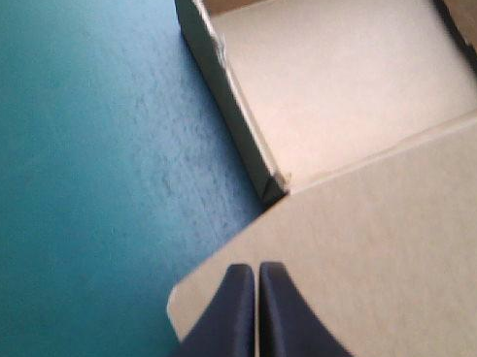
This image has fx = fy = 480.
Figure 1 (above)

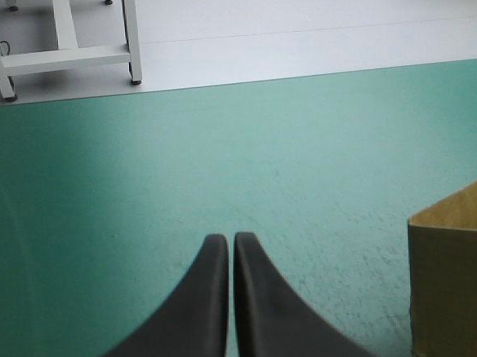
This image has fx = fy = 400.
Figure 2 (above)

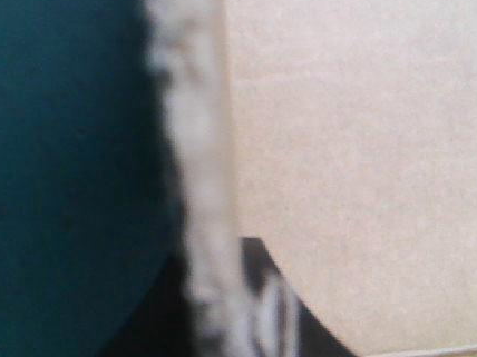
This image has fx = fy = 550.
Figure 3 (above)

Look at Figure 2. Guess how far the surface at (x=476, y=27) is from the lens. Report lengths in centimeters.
237.2 cm, roughly.

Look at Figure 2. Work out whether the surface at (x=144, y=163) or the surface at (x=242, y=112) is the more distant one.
The surface at (x=242, y=112) is further.

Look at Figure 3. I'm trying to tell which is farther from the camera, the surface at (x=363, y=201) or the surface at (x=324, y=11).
The more distant is the surface at (x=363, y=201).

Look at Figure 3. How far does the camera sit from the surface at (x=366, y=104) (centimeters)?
Somewhere near 16.2 cm.

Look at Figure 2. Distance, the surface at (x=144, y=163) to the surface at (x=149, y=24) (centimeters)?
I'd say 173.7 cm.

